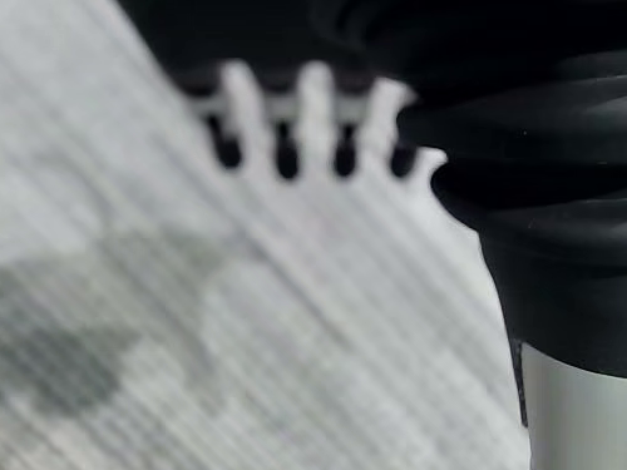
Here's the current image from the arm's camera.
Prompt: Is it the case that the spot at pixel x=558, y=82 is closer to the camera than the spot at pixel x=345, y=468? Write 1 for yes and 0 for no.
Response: 1

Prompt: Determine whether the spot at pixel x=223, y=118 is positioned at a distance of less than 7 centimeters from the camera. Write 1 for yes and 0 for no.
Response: 0

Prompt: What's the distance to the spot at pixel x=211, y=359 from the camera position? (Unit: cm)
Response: 26.5

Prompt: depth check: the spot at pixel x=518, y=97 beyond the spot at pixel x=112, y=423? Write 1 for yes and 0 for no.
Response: 0

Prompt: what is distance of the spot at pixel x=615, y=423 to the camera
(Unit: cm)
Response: 8.1

